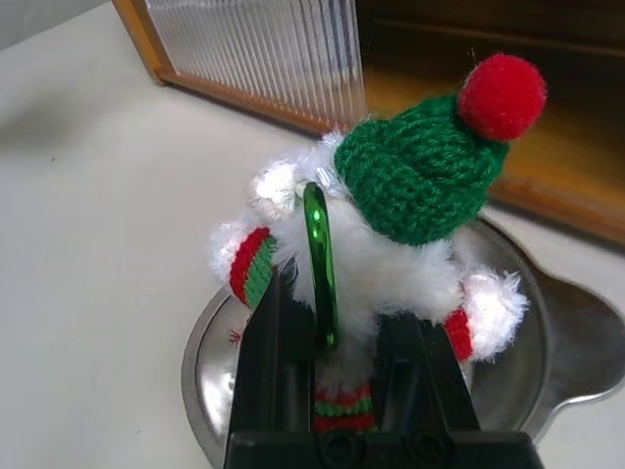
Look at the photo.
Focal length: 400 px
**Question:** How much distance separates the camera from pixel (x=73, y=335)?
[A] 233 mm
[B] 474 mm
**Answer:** [A] 233 mm

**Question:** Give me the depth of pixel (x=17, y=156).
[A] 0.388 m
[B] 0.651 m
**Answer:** [A] 0.388 m

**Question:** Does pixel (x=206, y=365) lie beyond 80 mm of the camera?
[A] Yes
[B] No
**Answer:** [A] Yes

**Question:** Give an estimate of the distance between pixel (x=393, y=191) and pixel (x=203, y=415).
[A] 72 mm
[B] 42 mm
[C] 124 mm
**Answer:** [C] 124 mm

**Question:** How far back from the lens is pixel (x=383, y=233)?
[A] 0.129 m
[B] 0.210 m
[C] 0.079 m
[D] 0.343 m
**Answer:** [C] 0.079 m

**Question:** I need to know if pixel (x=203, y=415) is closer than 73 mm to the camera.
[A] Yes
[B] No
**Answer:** [B] No

